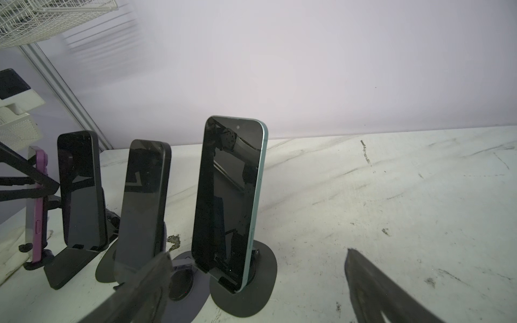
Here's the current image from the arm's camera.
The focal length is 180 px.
Cam view up-or-down from the gripper's centerline for the black phone stand near <245, 303> = down
the black phone stand near <245, 303> side relative to gripper (left/right) = left
fingertips to the black phone stand near <245, 303> along approach axis = 5.1 centimeters
